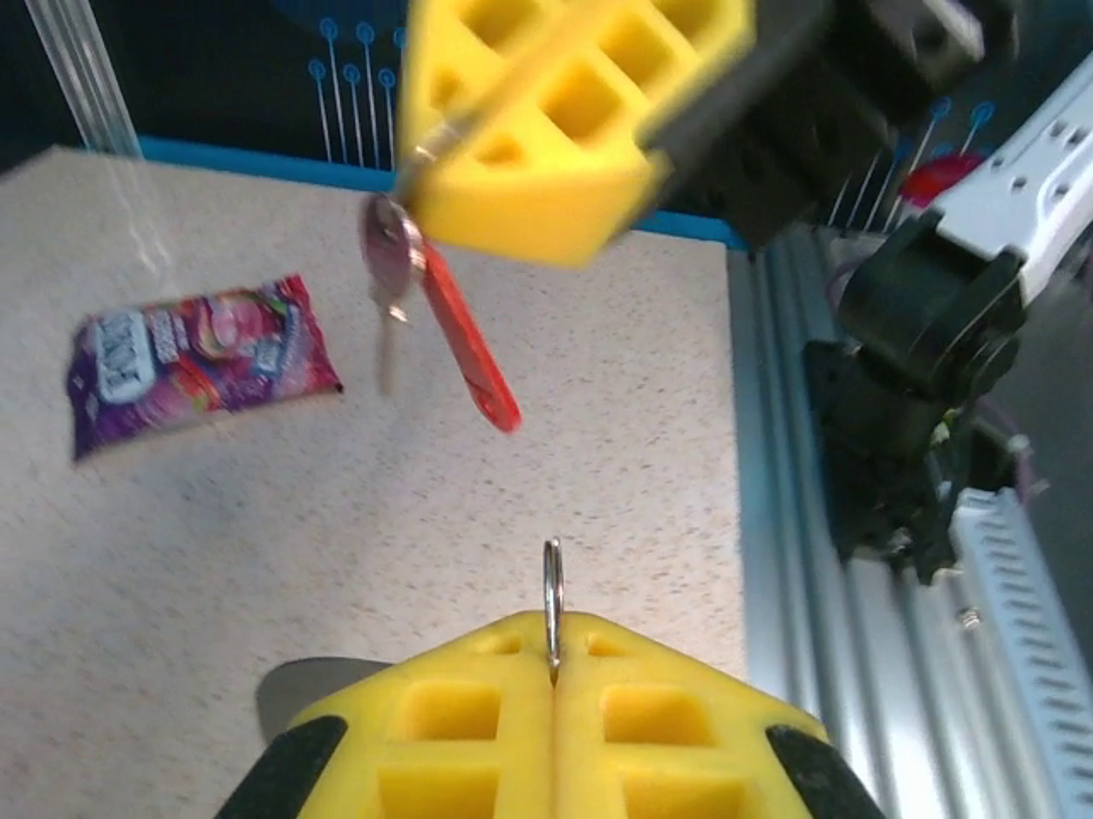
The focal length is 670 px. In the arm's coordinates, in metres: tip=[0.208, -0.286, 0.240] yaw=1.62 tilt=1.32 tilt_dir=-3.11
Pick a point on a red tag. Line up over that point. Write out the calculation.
Red tag: at (465, 338)
Where the gripper would land: below the image
Offset right in the image ≈ -0.016 m
Offset up in the image ≈ 0.043 m
Image right, in the arm's axes = (cos(yaw), sin(yaw)) = (cos(1.62), sin(1.62)) = (-0.049, 0.999)
Image up, in the arm's axes = (-sin(yaw), cos(yaw)) = (-0.999, -0.049)
Move = offset right × image right + offset up × image up = -0.016 × (-0.049, 0.999) + 0.043 × (-0.999, -0.049) = (-0.042, -0.018) m
Target = tip + move = (0.208, -0.286) + (-0.042, -0.018) = (0.166, -0.304) m
Distance to move = √((-0.042)² + (-0.018)²) = 0.046 m
Already lined up (within 0.02 m)? 0.046 ≥ 0.02, so no
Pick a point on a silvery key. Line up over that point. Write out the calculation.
Silvery key: at (390, 275)
Where the gripper would land: below the image
Offset right in the image ≈ -0.028 m
Offset up in the image ≈ 0.045 m
Image right, in the arm's axes = (cos(yaw), sin(yaw)) = (cos(1.62), sin(1.62)) = (-0.049, 0.999)
Image up, in the arm's axes = (-sin(yaw), cos(yaw)) = (-0.999, -0.049)
Move = offset right × image right + offset up × image up = -0.028 × (-0.049, 0.999) + 0.045 × (-0.999, -0.049) = (-0.044, -0.030) m
Target = tip + move = (0.208, -0.286) + (-0.044, -0.030) = (0.164, -0.316) m
Distance to move = √((-0.044)² + (-0.030)²) = 0.053 m
Already lined up (within 0.02 m)? 0.053 ≥ 0.02, so no
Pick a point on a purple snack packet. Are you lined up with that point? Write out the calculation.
Purple snack packet: at (197, 362)
Where the gripper would land: below the image
Offset right in the image ≈ -0.219 m
Offset up in the image ≈ 0.287 m
Image right, in the arm's axes = (cos(yaw), sin(yaw)) = (cos(1.62), sin(1.62)) = (-0.049, 0.999)
Image up, in the arm's axes = (-sin(yaw), cos(yaw)) = (-0.999, -0.049)
Move = offset right × image right + offset up × image up = -0.219 × (-0.049, 0.999) + 0.287 × (-0.999, -0.049) = (-0.276, -0.233) m
Target = tip + move = (0.208, -0.286) + (-0.276, -0.233) = (-0.068, -0.519) m
Distance to move = √((-0.276)² + (-0.233)²) = 0.361 m
Lined up (within 0.02 m)? 0.361 ≥ 0.02, so no
